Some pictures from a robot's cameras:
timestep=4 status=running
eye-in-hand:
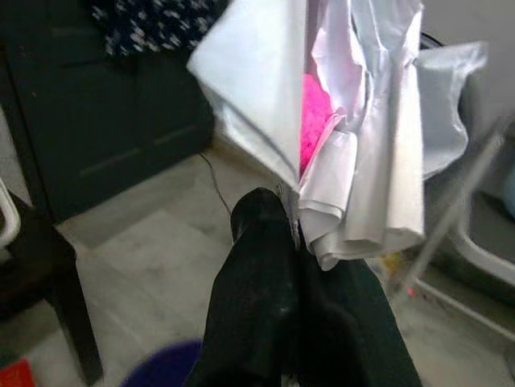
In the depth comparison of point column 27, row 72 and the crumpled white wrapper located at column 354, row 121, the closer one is the crumpled white wrapper located at column 354, row 121.
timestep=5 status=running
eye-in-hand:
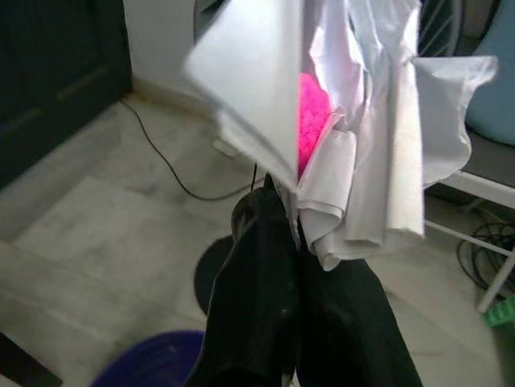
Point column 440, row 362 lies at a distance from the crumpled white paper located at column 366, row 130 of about 94.9 cm.
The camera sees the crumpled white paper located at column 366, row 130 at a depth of 6.9 cm.
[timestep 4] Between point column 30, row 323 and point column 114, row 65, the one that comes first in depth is point column 30, row 323.
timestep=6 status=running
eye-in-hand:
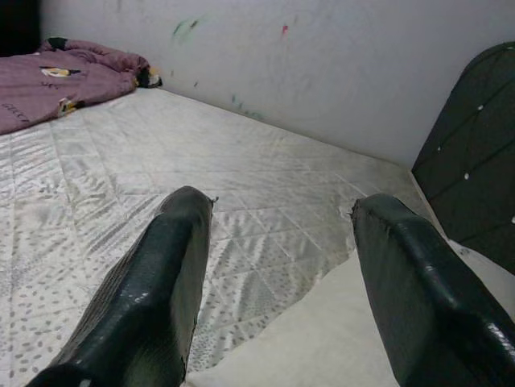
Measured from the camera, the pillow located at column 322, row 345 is 37.3 cm away.
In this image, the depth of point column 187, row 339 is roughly 7.6 cm.
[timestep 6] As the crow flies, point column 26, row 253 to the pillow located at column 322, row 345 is 48.7 cm.
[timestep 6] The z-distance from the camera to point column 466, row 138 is 101.5 cm.
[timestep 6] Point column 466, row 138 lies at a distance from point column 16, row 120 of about 130.1 cm.
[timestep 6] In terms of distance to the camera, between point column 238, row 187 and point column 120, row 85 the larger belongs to point column 120, row 85.
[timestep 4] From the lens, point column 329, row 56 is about 7.4 cm away.
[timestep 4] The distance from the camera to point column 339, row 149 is 6.6 cm.
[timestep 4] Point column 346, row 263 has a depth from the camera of 6.5 cm.
